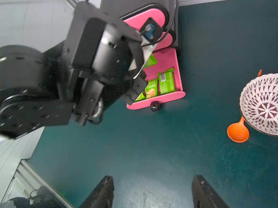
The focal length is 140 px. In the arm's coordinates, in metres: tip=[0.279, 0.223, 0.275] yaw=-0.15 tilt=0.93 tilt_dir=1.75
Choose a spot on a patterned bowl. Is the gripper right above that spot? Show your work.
Patterned bowl: pixel (245, 116)
Where the gripper would land: (194, 174)
Gap right in the picture ≈ 0.119 m
Gap up in the picture ≈ 0.107 m
Picture right, in the arm's axes = (cos(yaw), sin(yaw)) = (cos(-0.15), sin(-0.15)) = (0.989, -0.149)
Picture up, in the arm's axes = (-sin(yaw), cos(yaw)) = (0.149, 0.989)
Move = gap right * picture right + gap up * picture up = 0.119 * (0.989, -0.149) + 0.107 * (0.149, 0.989) = (0.134, 0.088) m
Target = tip + move = (0.279, 0.223) + (0.134, 0.088) = (0.413, 0.311) m
Length of the move = sqrt(0.134^2 + 0.088^2) = 0.160 m
Lined up (within 0.02 m)? 0.160 >= 0.02, so no
